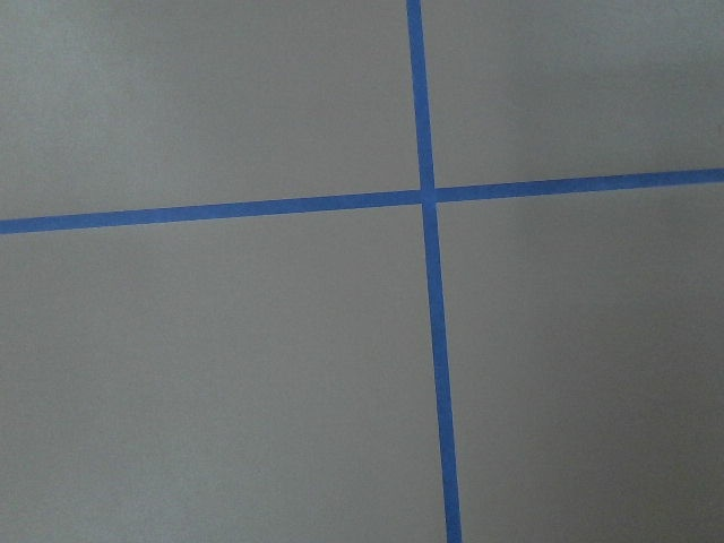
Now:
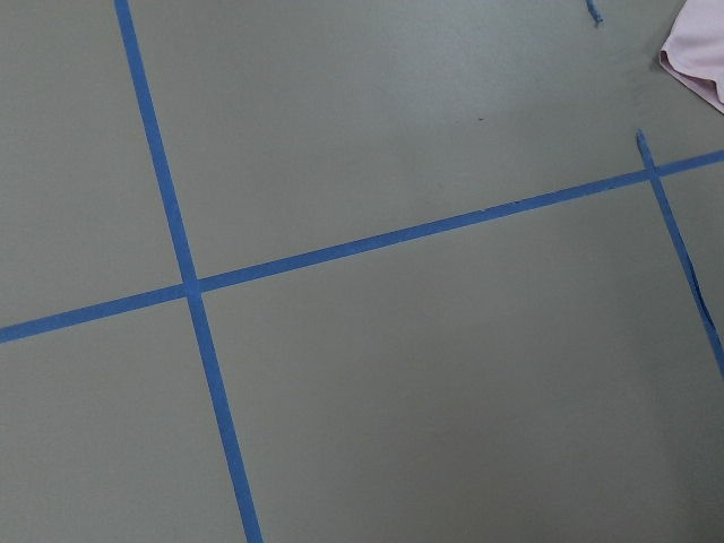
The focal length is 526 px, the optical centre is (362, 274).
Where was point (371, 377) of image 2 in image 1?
[597, 325]
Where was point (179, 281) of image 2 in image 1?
[417, 186]
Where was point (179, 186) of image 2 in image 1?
[433, 86]
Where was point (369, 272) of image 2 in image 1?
[617, 212]
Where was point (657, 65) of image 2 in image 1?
out of view
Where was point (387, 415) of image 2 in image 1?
[605, 369]
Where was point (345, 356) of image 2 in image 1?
[573, 298]
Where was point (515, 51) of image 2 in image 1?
out of view
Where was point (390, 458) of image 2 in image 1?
[600, 414]
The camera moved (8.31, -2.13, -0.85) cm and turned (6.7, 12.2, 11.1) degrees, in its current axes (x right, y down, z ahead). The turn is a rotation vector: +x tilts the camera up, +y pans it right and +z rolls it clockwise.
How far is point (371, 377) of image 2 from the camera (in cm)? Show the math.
Same point in image 1: (597, 325)
Lens distortion: small
Without the rotation = (597, 325) rotated by (-6.7, -12.2, -11.1) degrees = (486, 349)
Disparity in x = 486 - 371 = 115 px
Pixels from centre = 486 - 362 = 124 px
Depth = (focal length * move right - pixels from centre * move ahead) / disparity = (526 * 8.31 - 124 * (-0.85)) / 115 = (4371.06 - (-105.4)) / 115 = 4476.46 / 115 = 38.9 cm
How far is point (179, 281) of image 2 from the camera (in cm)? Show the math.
Same point in image 1: (417, 186)
Lens distortion: small
Without the rotation = (417, 186) rotated by (-6.7, -12.2, -11.1) degrees = (293, 250)
Disparity in x = 293 - 179 = 114 px
Pixels from centre = 293 - 362 = -69 px
Depth = (focal length * move right - pixels from centre * move ahead) / disparity = (526 * 8.31 - (-69) * (-0.85)) / 114 = (4371.06 - 58.65) / 114 = 4312.41 / 114 = 37.8 cm
